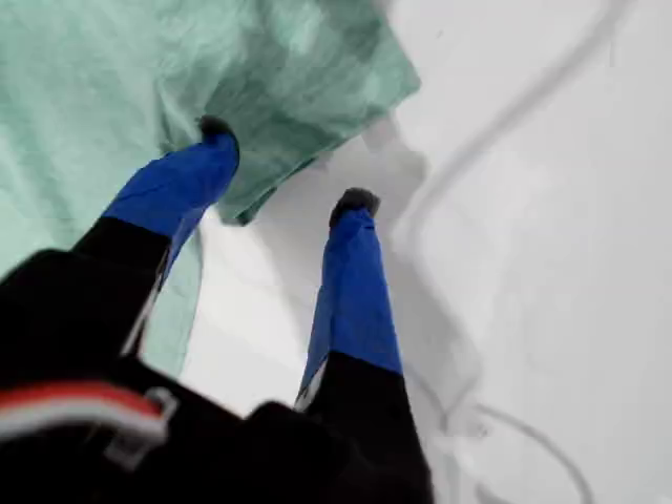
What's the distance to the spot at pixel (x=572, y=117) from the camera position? 19.4 cm.
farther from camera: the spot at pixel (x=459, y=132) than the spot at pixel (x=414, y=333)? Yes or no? No.
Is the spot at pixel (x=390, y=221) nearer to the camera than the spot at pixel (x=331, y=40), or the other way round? The spot at pixel (x=331, y=40).
